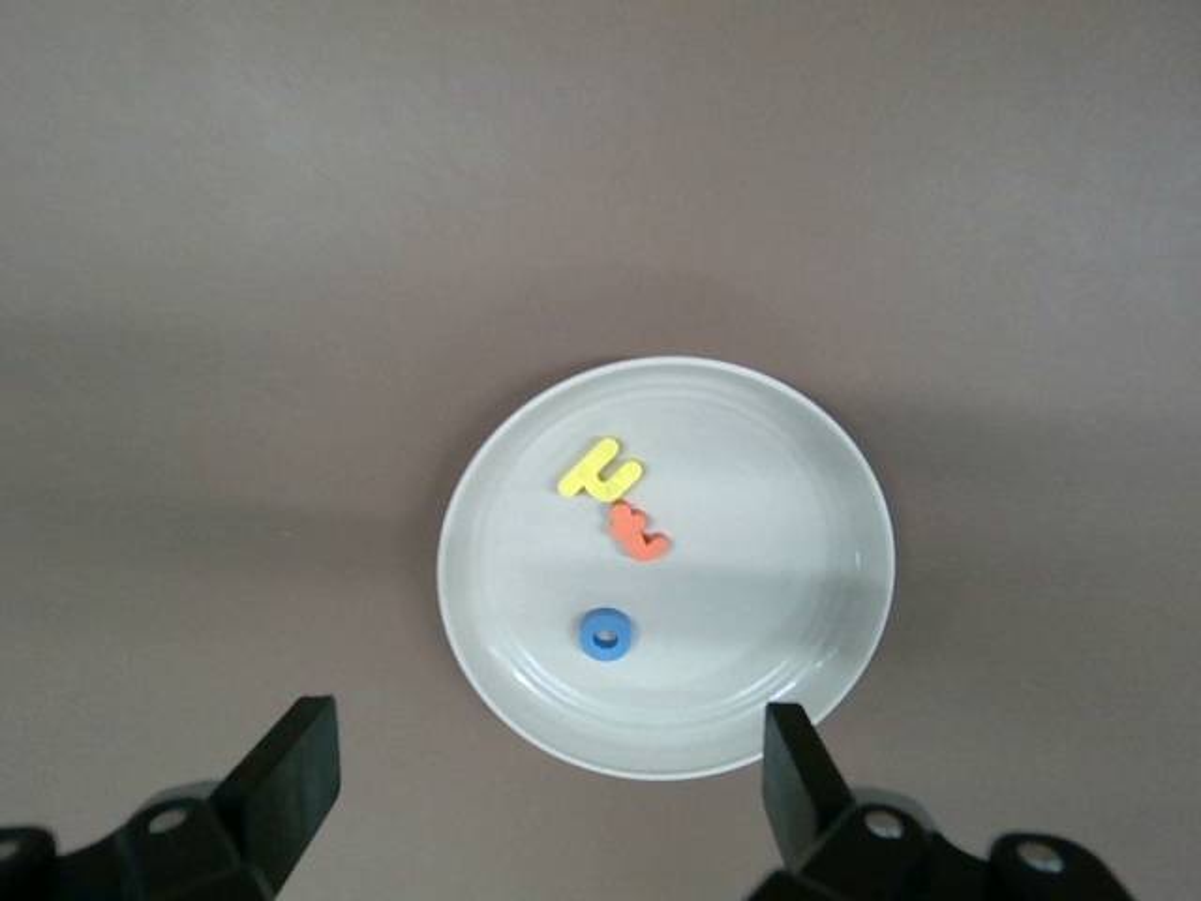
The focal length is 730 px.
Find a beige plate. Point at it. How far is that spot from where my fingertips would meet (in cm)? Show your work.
Where the fingertips would meet: pixel (557, 717), depth: about 16.4 cm
Beige plate: pixel (790, 545), depth: about 32.7 cm
Ahead = object depth - fingertip depth = 32.7 - 16.4 = 16.3 cm
Right of the fingertips: about 9.5 cm
Down from the fingertips: about -1.8 cm
Distance = sqrt(ahead^2 + right^2 + down^2) = sqrt(16.3^2 + 9.5^2 + (-1.8)^2) = 19.0 cm
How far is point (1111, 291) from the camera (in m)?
0.306
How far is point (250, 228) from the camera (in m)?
0.303
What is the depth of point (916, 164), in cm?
29.4
